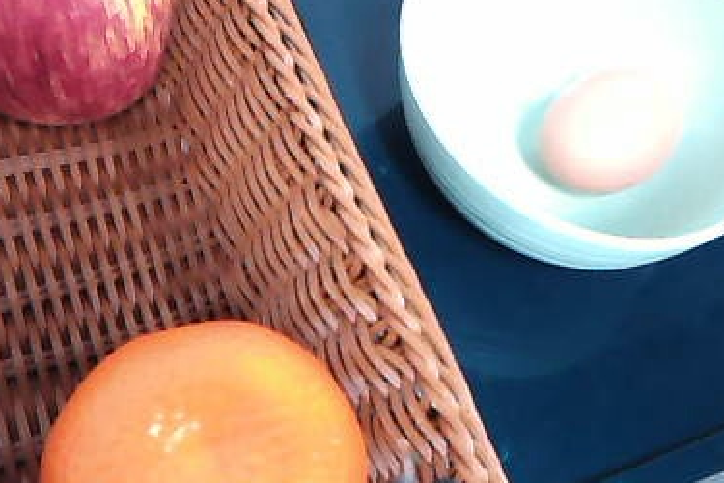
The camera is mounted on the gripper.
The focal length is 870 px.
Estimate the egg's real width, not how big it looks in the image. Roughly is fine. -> 2 inches
